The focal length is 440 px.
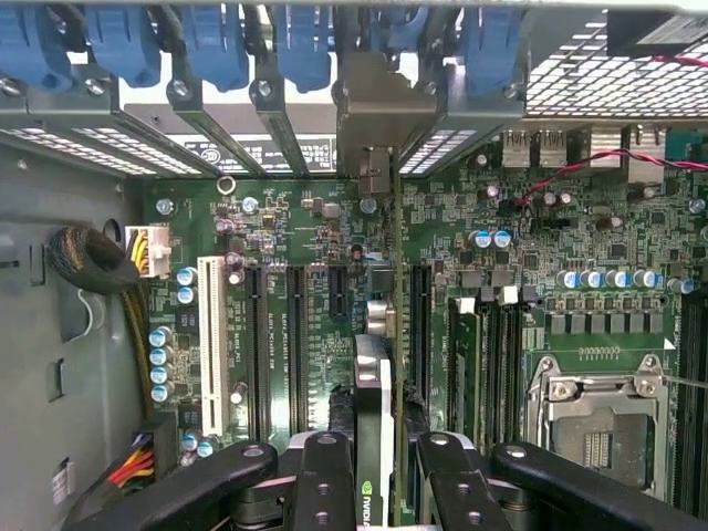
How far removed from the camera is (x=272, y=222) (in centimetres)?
22.2

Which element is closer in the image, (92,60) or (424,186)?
(92,60)

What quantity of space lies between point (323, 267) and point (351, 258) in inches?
0.59

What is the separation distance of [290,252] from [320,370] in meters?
0.063

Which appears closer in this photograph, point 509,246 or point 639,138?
point 639,138

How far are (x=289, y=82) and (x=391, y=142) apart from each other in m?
0.043

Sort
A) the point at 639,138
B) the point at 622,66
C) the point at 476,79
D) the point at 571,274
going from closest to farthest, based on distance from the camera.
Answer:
1. the point at 476,79
2. the point at 622,66
3. the point at 639,138
4. the point at 571,274

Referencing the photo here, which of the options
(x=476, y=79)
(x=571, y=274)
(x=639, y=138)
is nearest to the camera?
(x=476, y=79)

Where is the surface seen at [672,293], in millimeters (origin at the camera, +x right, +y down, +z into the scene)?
(171, 12, 231)

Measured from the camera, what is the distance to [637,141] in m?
0.194

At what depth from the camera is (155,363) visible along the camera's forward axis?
218 millimetres

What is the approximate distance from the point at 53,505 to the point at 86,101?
0.147 meters

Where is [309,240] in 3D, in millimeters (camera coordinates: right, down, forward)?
(-22, -15, 223)

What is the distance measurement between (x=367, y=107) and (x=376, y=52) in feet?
0.045

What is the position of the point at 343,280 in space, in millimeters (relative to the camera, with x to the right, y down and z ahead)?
(-5, 5, 222)

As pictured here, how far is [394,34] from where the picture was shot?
0.326ft

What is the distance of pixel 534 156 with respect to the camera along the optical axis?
21.1 centimetres

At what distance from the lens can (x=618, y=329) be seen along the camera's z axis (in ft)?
0.732

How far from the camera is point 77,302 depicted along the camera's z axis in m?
0.175

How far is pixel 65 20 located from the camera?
10.1 cm

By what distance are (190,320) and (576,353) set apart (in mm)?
203

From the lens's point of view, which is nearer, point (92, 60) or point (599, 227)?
point (92, 60)

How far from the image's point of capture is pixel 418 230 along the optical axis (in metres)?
0.224
